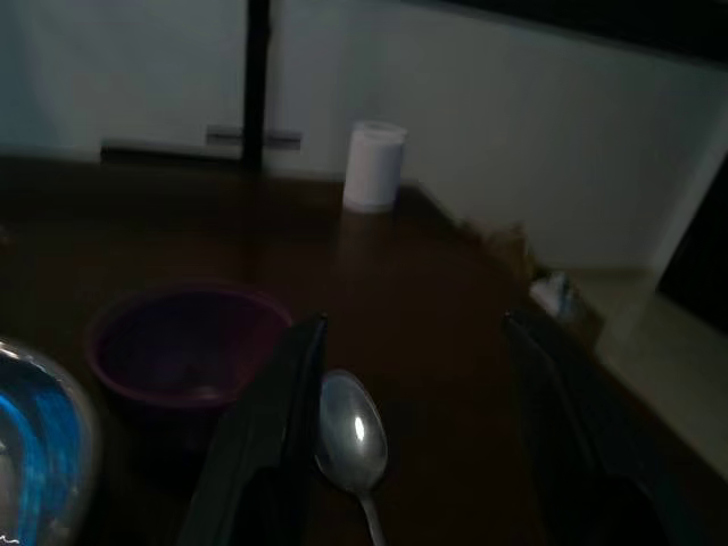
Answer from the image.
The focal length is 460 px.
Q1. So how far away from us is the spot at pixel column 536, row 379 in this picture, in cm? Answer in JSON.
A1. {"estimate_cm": 8.5}

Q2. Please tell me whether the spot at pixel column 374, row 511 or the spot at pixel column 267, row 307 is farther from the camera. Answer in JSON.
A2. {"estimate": "spot at pixel column 267, row 307"}

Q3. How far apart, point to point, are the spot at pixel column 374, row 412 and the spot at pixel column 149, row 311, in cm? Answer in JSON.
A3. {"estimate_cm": 13.6}

